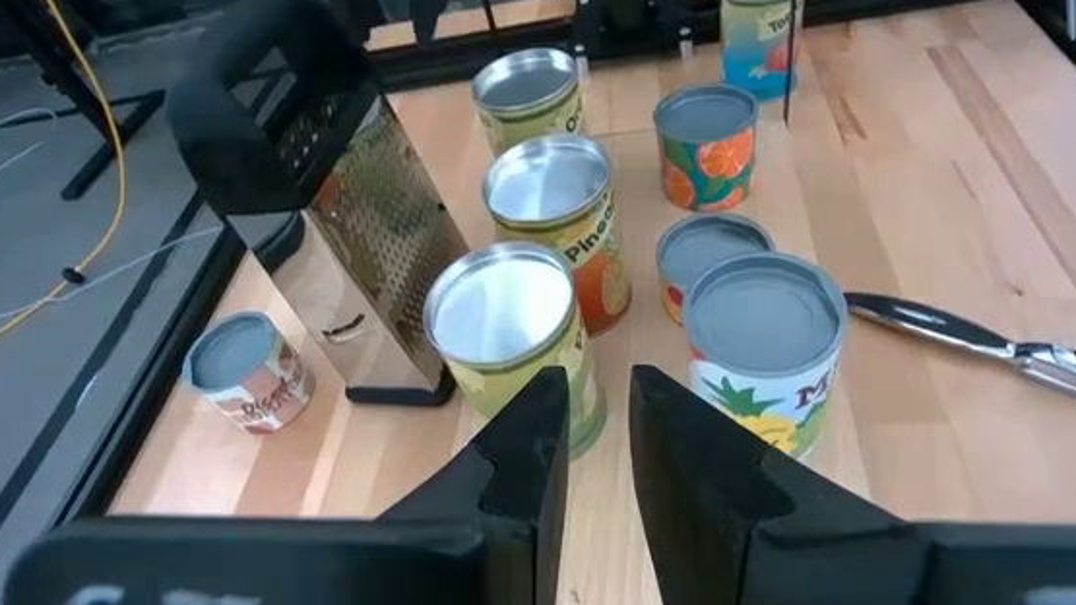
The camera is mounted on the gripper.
Question: What is the real-world size of the small can at its longest? Answer in a sentence.
Answer: That's around 0.086 meters.

Question: Hey, which is nearer the camera, the black handle or the small can? Answer in a sentence.
Answer: The black handle is closer to the camera.

